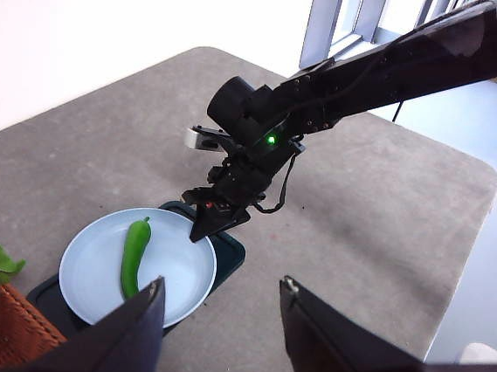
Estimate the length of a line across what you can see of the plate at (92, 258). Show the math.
Real size ≈ 20.0 cm
Opposite edges: (60, 263), (215, 270)
Apparent size = sqrt((215 - 60)^2 + (270 - 263)^2) = 155 px
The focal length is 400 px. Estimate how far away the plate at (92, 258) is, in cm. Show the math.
Depth = focal length * real size / apparent size = 400 * 20.0 / 155 = 51.6 cm
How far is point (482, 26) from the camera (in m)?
0.288
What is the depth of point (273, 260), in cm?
57.5
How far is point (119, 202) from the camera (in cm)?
63.2
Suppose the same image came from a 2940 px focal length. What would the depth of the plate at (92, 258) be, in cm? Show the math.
Depth = focal length * real size / apparent size = 2940 * 20.0 / 155 = 379.4 cm
